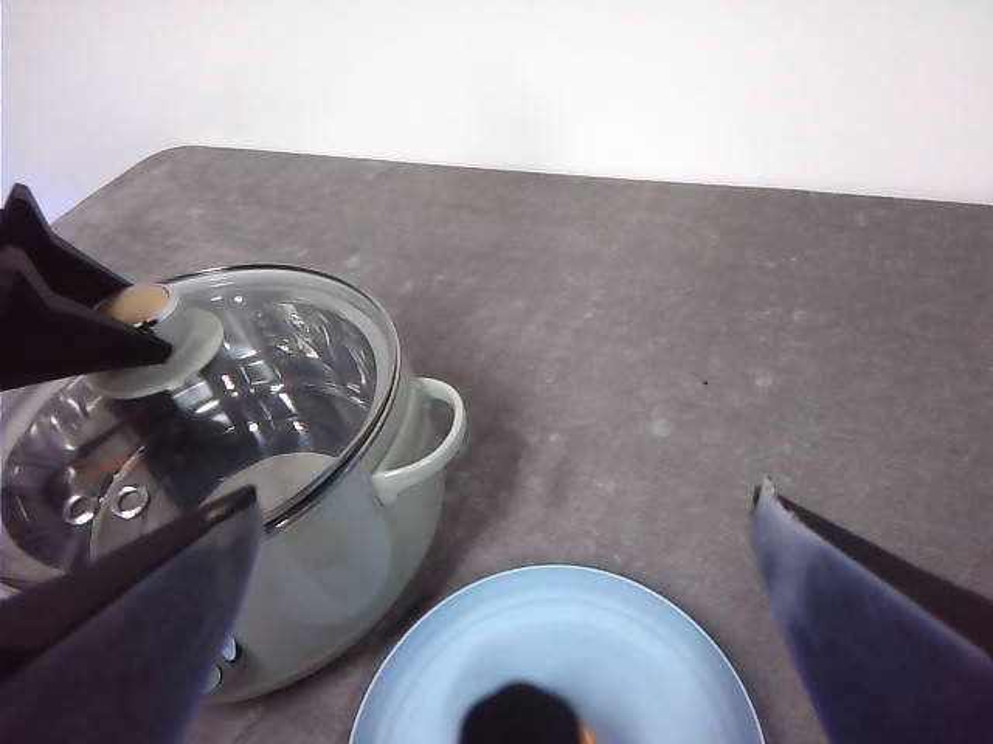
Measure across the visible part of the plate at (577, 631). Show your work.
Physical size ~ 17.4 cm
Edges: (390, 654), (722, 654)
Apparent size = 722 - 390 = 332 px
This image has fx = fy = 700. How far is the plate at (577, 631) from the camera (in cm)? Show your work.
Depth = focal length * physical size / apparent size = 700 * 17.4 / 332 = 36.7 cm
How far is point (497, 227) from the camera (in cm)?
72.5
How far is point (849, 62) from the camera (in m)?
0.607
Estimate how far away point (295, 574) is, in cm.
33.1
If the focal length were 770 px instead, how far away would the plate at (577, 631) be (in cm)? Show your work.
Depth = focal length * physical size / apparent size = 770 * 17.4 / 332 = 40.4 cm
